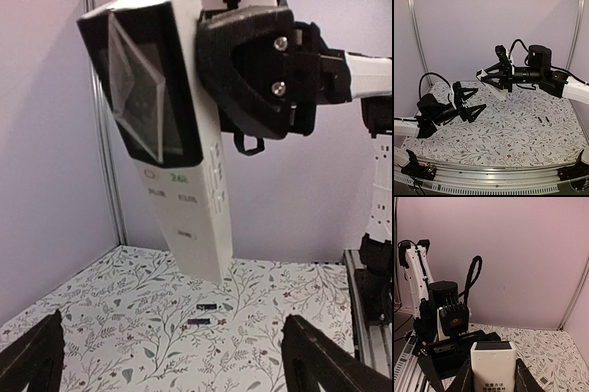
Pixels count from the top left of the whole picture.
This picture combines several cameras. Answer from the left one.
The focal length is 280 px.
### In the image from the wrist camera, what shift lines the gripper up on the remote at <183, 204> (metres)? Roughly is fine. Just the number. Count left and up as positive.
[+0.00, +0.04]

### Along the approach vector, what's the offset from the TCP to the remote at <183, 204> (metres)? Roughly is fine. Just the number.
0.03

